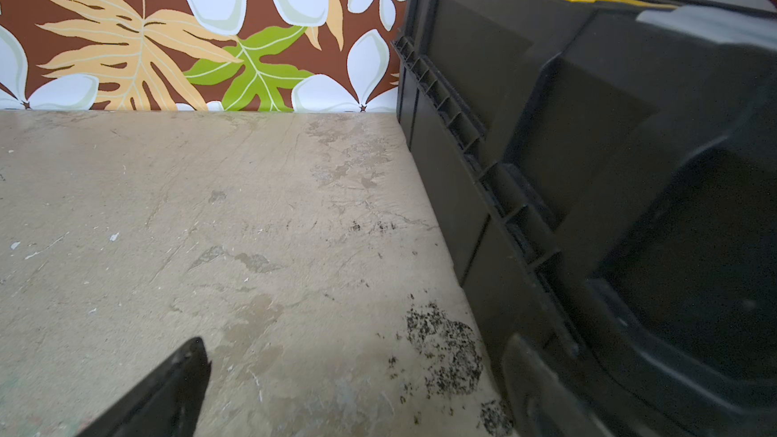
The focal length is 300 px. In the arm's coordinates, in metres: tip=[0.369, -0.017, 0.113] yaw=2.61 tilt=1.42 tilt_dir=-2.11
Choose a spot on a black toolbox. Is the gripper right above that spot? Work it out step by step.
Black toolbox: pixel (578, 109)
Spot straight below the gripper: below the image
Offset right in the image ≈ 0.089 m
Offset up in the image ≈ 0.071 m
Image right, in the arm's axes = (cos(yaw), sin(yaw)) = (cos(2.61), sin(2.61)) = (-0.862, 0.507)
Image up, in the arm's axes = (-sin(yaw), cos(yaw)) = (-0.507, -0.862)
Move = offset right · image right + offset up · image up = 0.089 · (-0.862, 0.507) + 0.071 · (-0.507, -0.862) = (-0.113, -0.016) m
New position = tip + move = (0.369, -0.017) + (-0.113, -0.016) = (0.256, -0.033) m
Distance to move = √((-0.113)² + (-0.016)²) = 0.114 m
Lined up (within 0.02 m)? 0.114 ≥ 0.02, so no
